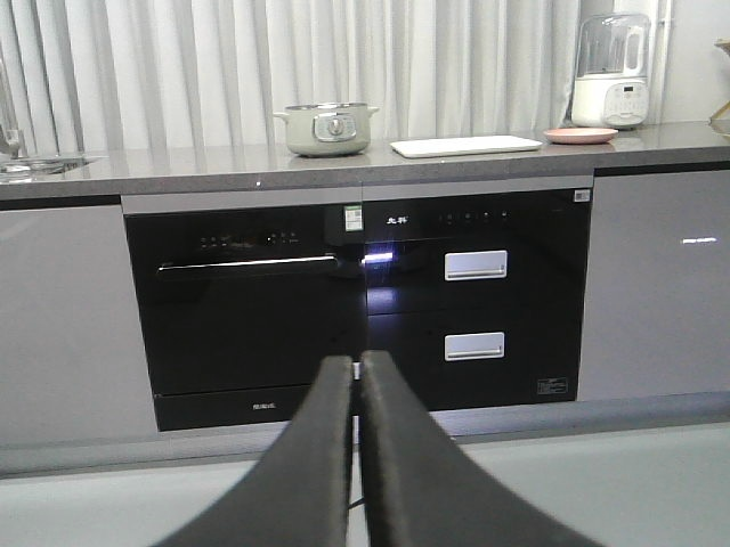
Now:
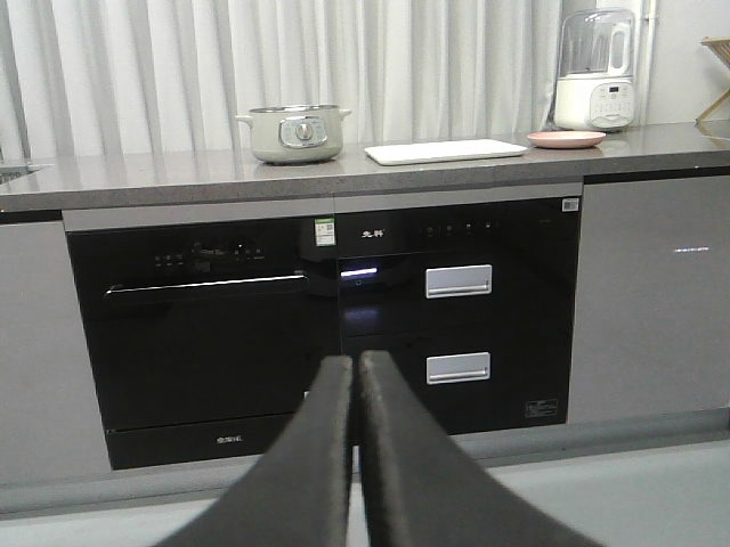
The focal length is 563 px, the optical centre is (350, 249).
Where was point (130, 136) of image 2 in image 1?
[174, 131]
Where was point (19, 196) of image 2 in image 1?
[84, 182]
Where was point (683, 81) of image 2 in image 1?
[698, 81]
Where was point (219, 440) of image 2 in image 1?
[255, 406]
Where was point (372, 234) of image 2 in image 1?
[396, 220]
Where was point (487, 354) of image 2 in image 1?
[502, 334]
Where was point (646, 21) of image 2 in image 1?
[661, 24]
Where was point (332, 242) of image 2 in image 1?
[360, 227]
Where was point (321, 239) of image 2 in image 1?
[349, 225]
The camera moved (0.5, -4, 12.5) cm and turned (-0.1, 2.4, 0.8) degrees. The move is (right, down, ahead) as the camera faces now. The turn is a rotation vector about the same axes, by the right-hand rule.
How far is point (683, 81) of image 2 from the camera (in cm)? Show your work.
Same point in image 1: (698, 81)
Lens distortion: small
Without the rotation = (698, 81) rotated by (0.1, -2.4, -0.8) degrees = (664, 79)
Parallax in x = 664 - 683 = -19 px
Pixels from centre = 664 - 350 = 314 px
Depth = (focal length * move right - pixels from centre * move ahead) / parallax = (563 * 0.5 - 314 * 12.5) / (-19) = (281.5 - 3925) / (-19) = -3643.5 / (-19) = 191.8 cm
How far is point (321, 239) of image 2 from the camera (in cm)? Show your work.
Same point in image 1: (349, 225)
Lens distortion: small
Without the rotation = (349, 225) rotated by (0.1, -2.4, -0.8) degrees = (325, 224)
Parallax in y = 224 - 239 = -15 px
Pixels from centre = 224 - 249 = -25 px
Depth = (focal length * move down - pixels from centre * move ahead) / parallax = (563 * (-4) - (-25) * 12.5) / (-15) = (-2252 - (-312.5)) / (-15) = -1939.5 / (-15) = 129.3 cm
